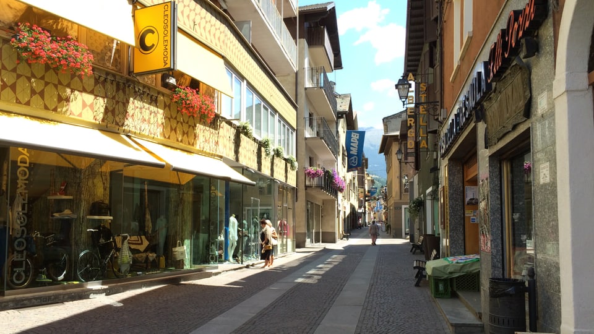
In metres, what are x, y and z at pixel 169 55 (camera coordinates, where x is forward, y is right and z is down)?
(10.60, -2.46, -2.15)

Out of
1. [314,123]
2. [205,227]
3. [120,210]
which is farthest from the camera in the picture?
[314,123]

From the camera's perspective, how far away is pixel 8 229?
905cm

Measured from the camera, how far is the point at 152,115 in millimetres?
11859

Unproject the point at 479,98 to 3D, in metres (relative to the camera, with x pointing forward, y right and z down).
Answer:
(7.90, 2.63, -0.99)

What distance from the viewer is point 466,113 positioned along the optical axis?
9609 mm

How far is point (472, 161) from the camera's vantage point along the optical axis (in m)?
12.3

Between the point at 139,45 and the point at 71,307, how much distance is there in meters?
5.21

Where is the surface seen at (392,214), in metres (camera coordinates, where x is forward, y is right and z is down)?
(50.84, 8.88, 4.40)

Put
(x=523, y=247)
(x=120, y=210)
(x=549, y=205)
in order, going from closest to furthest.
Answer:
(x=549, y=205) → (x=523, y=247) → (x=120, y=210)

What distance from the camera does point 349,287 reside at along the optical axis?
1234 cm

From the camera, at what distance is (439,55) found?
639 inches

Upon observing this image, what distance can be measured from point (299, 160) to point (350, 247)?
5759mm

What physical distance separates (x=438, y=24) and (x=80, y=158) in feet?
35.6

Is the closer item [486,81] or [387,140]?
[486,81]

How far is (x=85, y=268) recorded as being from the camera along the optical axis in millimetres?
10492

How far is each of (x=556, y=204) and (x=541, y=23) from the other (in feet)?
5.72

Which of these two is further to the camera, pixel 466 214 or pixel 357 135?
pixel 357 135

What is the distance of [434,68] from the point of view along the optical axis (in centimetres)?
1872

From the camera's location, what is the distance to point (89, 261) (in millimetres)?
10625

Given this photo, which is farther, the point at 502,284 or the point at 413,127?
the point at 413,127

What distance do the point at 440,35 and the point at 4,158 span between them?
12.0m

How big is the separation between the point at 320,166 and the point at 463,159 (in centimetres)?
2626
